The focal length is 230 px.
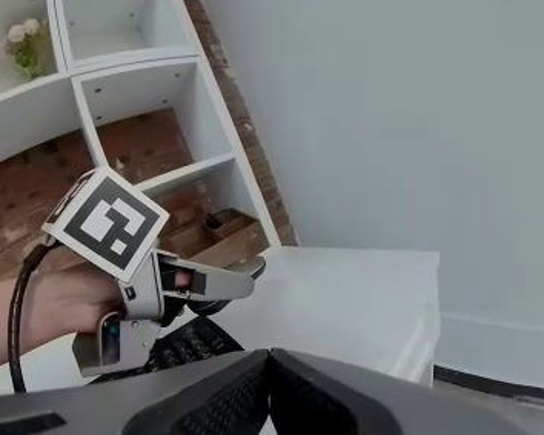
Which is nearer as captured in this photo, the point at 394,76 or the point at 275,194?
the point at 394,76

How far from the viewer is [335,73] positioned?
23.83 inches

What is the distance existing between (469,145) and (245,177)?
53.2 cm

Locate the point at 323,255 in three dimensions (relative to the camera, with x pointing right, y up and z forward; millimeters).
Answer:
(101, -74, 442)

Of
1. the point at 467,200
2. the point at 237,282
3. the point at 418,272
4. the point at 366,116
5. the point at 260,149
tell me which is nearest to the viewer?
the point at 237,282

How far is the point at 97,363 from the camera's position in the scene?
0.14 metres

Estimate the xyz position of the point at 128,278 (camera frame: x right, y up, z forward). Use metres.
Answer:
(-0.103, -0.043, 0.146)

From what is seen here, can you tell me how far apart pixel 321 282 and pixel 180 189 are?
1.917 feet

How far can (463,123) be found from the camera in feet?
1.41

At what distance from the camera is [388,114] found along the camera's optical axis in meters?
0.56

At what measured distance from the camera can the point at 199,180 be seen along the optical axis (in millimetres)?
719

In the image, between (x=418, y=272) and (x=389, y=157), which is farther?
(x=389, y=157)

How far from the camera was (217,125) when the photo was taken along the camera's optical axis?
1.722 ft

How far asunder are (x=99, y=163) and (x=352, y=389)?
474 millimetres

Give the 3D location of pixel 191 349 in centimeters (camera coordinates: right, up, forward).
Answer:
(-10.3, -16.7, 25.8)

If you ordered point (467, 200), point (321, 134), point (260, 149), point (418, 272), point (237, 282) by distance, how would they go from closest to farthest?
point (237, 282) → point (418, 272) → point (467, 200) → point (321, 134) → point (260, 149)

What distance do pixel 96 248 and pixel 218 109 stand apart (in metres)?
0.46

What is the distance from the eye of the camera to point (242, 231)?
525 mm

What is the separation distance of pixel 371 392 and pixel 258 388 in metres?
0.05

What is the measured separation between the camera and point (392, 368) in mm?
171

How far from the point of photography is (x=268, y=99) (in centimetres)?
82.9

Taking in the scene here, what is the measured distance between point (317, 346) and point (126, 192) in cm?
23.7
